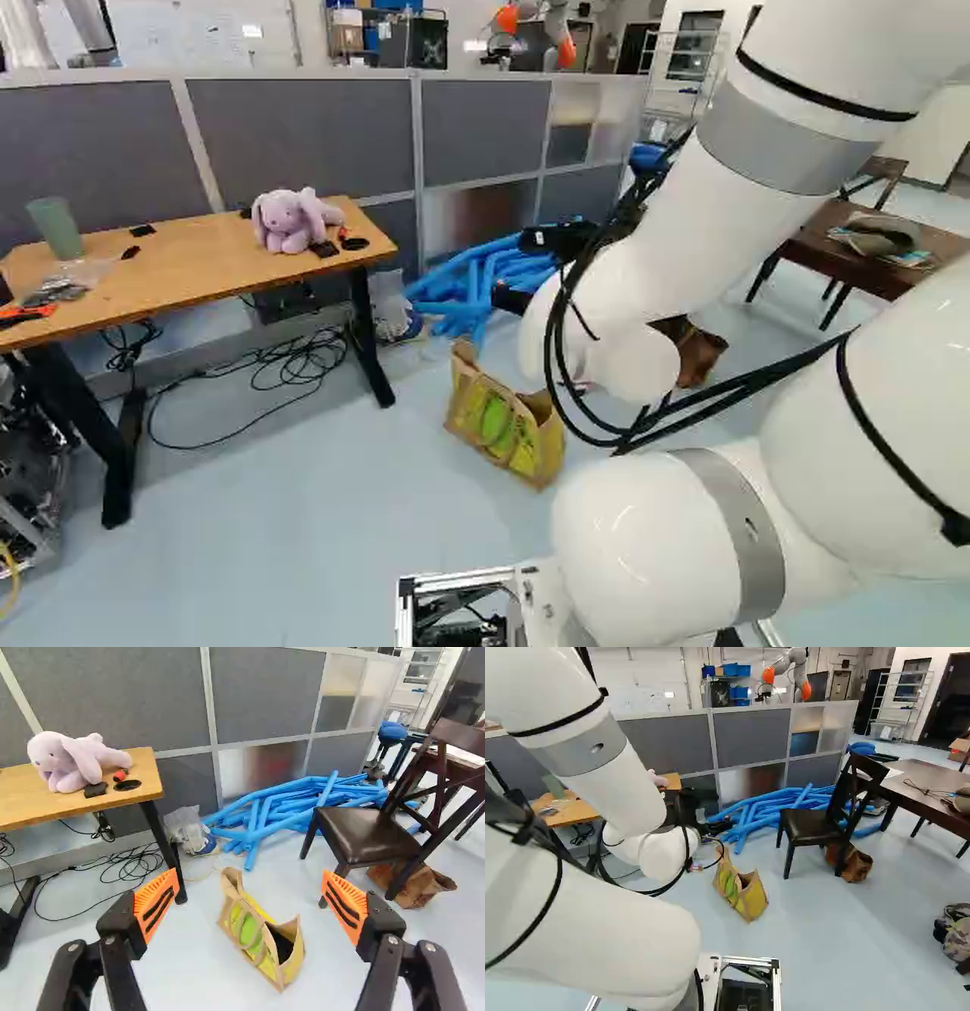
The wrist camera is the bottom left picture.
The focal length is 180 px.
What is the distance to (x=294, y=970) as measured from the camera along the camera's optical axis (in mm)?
735

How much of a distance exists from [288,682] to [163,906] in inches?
58.57

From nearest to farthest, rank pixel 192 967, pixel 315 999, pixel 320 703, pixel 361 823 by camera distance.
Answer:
pixel 315 999
pixel 192 967
pixel 361 823
pixel 320 703

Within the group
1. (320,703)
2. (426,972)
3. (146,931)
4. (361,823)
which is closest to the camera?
(426,972)

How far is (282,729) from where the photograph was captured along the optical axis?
4.402 feet

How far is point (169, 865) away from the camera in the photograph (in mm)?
1063

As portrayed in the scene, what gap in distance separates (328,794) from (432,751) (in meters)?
0.776

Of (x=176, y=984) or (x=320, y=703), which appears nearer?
(x=176, y=984)

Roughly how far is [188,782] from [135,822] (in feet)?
1.532

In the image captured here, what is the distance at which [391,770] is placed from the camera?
75.92 inches

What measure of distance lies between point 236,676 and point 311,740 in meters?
0.799

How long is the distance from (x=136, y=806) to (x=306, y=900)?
1243 mm

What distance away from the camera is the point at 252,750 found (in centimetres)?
133.2

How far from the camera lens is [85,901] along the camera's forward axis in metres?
1.065

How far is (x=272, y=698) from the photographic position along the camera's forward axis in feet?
3.836

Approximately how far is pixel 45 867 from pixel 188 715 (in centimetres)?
136.2

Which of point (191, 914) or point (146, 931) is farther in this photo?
point (191, 914)

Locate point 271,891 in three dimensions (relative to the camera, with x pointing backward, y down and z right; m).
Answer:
(-1.136, 0.343, 0.137)

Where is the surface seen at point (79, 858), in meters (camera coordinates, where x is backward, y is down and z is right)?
(-1.245, 0.149, -1.180)

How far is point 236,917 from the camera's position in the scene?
0.869 m

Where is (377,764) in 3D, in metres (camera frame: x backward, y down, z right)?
(-2.352, -0.950, 1.684)

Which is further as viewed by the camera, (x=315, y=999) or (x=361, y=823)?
(x=361, y=823)

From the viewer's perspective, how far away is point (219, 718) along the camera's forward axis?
1.099m
